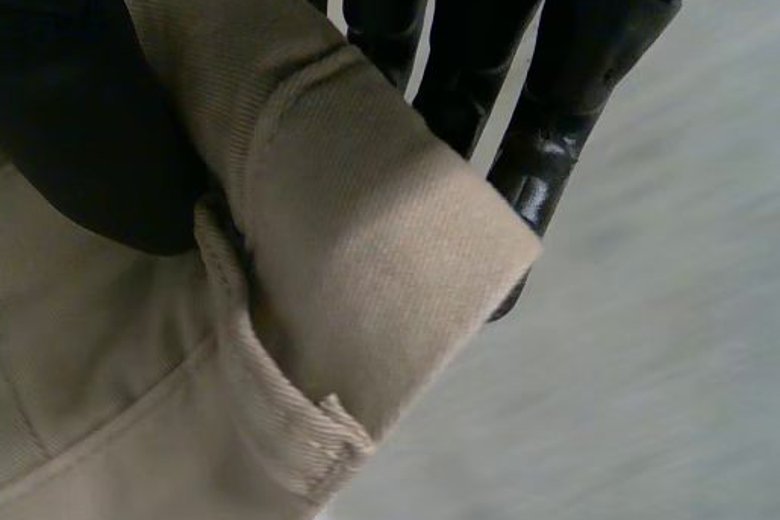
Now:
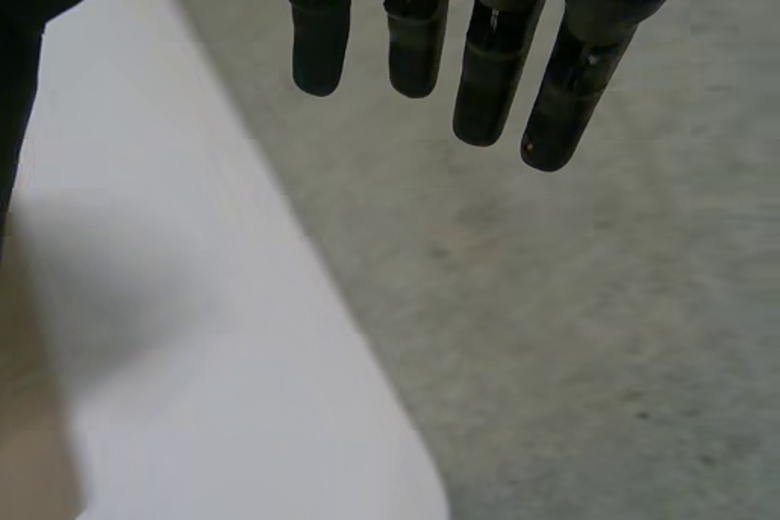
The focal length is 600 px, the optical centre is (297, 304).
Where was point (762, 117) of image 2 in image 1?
[739, 464]
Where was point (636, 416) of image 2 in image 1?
out of view
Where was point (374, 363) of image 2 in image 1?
out of view
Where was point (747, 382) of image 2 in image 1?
out of view
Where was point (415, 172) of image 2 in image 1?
[420, 475]
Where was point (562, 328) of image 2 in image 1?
out of view
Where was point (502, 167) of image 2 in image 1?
[499, 480]
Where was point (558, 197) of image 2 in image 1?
[552, 514]
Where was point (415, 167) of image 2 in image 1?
[420, 471]
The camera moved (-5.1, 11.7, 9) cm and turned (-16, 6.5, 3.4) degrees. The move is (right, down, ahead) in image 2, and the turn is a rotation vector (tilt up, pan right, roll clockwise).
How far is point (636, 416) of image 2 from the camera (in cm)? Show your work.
Match in image 1: out of view, so can't triangulate
Depth by eye ≈ 57.4 cm
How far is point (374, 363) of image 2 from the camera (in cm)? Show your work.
Match in image 1: out of view, so can't triangulate
Depth by eye ≈ 61.4 cm
